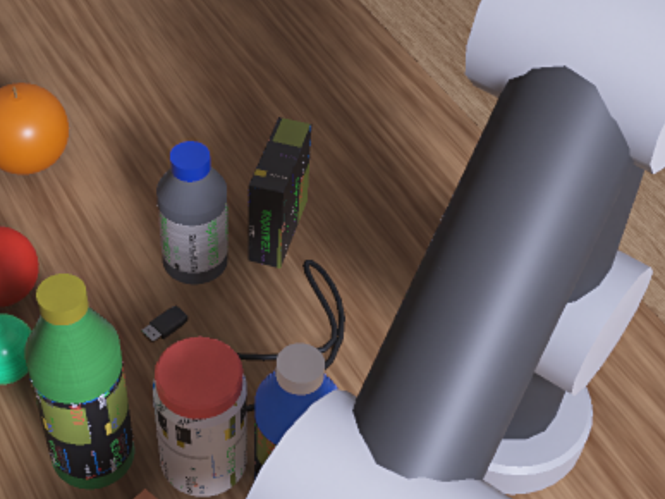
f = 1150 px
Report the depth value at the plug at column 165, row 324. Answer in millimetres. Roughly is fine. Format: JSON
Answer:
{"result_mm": 889}
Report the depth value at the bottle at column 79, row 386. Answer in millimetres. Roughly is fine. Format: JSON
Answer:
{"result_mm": 705}
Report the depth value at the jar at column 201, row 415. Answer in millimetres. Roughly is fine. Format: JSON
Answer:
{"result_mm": 723}
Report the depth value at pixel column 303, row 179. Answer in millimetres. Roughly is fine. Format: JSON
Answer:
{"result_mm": 949}
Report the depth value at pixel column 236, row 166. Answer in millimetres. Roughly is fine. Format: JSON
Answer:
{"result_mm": 1018}
